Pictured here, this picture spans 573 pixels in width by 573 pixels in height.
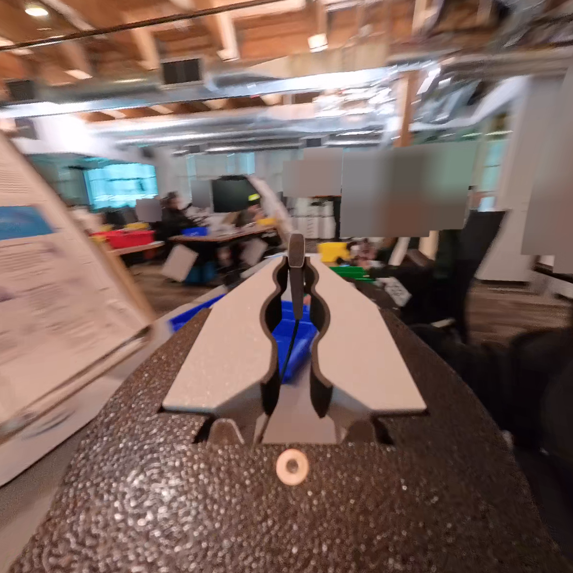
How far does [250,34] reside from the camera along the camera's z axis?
368.7 centimetres

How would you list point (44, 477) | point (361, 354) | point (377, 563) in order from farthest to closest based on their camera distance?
point (44, 477)
point (361, 354)
point (377, 563)

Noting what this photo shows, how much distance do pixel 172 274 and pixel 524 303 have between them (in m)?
4.377

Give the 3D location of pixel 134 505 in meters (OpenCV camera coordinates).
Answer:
(-0.026, 0.038, 0.046)

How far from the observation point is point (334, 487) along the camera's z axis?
47 millimetres

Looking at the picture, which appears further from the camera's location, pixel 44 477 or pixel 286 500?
pixel 44 477

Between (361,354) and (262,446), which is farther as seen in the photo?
(361,354)

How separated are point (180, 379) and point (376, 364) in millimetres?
55

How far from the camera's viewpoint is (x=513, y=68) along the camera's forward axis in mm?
2707

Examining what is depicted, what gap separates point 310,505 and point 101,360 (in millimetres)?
501

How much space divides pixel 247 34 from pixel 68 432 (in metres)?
4.967

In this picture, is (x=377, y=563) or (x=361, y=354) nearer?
(x=377, y=563)

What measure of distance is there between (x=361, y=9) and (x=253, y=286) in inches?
182.91

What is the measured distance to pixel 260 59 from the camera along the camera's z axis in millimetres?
3250

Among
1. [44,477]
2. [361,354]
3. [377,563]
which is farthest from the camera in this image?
[44,477]

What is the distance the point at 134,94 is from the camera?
3.808 m

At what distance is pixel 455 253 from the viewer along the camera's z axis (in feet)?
3.354

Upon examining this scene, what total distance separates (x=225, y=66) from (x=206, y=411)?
14.424 feet

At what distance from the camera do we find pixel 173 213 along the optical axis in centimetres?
379.0

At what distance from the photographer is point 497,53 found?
2.591m

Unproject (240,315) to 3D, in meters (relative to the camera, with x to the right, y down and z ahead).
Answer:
(-0.016, 0.010, 0.094)

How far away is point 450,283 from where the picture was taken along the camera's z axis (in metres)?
1.096

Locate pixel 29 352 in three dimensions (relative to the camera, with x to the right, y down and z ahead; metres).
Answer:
(-0.340, 0.088, 0.361)
